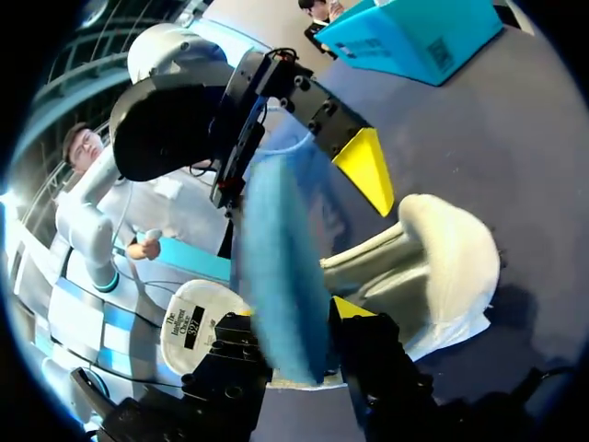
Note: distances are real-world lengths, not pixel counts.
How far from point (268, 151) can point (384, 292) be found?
2.150ft

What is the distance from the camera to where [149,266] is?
1.654m

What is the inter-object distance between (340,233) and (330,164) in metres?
0.135

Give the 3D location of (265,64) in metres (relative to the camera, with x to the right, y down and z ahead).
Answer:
(-0.021, -0.080, 0.070)

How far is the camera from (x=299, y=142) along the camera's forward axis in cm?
46.8

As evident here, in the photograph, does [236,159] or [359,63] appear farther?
[359,63]

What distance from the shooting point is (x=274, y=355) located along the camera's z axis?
0.064m

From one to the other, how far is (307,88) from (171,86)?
7.4 cm

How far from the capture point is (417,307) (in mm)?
121

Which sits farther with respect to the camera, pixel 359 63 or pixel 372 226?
pixel 359 63

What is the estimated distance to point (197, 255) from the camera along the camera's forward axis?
2204mm

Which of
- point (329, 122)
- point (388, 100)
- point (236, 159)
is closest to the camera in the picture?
point (329, 122)

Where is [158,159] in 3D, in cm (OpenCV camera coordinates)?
(-9.5, -4.3, 9.1)

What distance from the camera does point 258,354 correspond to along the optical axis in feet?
0.215

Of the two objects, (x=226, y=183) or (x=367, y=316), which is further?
(x=226, y=183)

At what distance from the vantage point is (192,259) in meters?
2.148

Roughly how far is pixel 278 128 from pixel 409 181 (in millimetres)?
653

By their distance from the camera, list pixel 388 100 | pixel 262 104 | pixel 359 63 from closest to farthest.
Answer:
pixel 262 104, pixel 388 100, pixel 359 63

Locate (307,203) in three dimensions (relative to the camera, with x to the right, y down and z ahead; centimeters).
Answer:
(0.1, -3.9, 33.4)

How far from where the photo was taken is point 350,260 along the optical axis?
0.376 feet

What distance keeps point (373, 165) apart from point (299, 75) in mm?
58

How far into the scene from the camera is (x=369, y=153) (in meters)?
0.072

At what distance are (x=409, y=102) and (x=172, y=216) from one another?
0.834 metres
